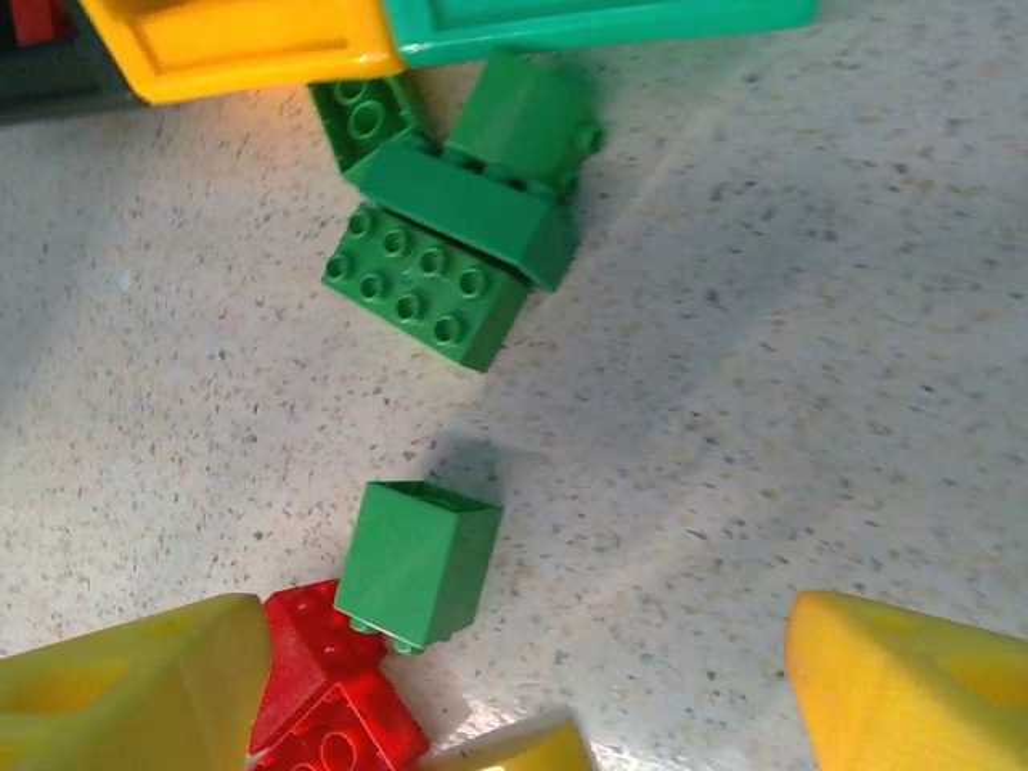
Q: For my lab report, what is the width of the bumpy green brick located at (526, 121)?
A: Approximately 40 millimeters.
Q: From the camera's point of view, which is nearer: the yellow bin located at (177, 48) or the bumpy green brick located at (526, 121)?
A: The bumpy green brick.
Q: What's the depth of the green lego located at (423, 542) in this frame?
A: Approximately 173 millimeters.
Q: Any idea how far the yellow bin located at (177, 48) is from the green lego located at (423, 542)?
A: Approximately 199 millimeters.
